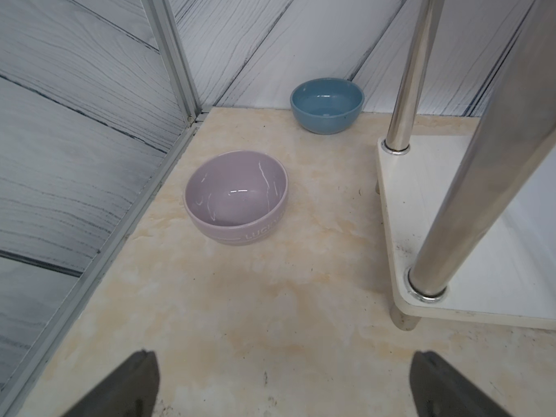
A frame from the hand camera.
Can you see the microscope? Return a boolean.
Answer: false
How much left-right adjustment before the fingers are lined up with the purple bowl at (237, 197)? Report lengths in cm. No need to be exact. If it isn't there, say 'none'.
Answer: 5 cm to the left
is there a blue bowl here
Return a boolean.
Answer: true
